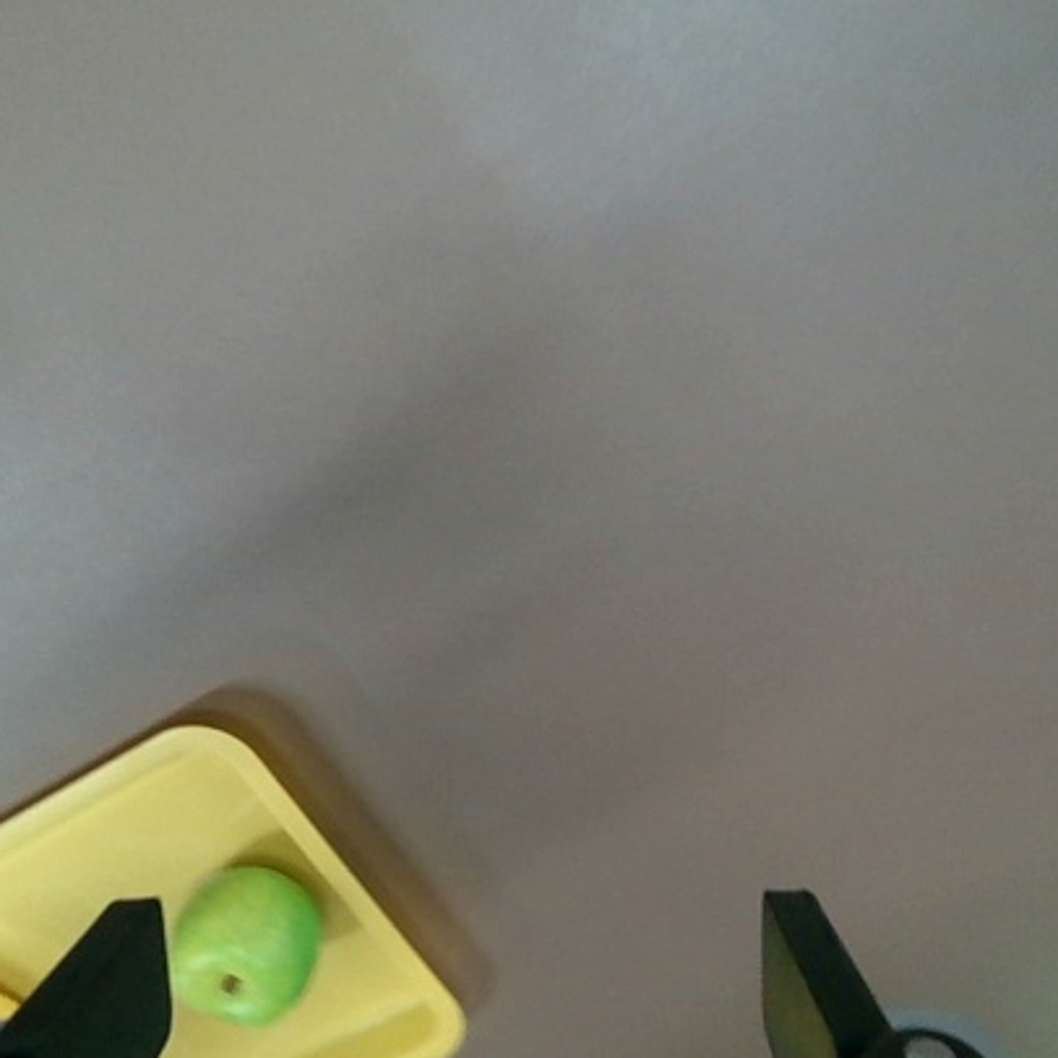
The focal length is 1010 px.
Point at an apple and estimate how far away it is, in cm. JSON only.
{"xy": [246, 947], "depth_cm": 52.9}
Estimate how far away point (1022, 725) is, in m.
0.547
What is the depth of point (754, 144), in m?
0.446
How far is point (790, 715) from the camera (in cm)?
54.9
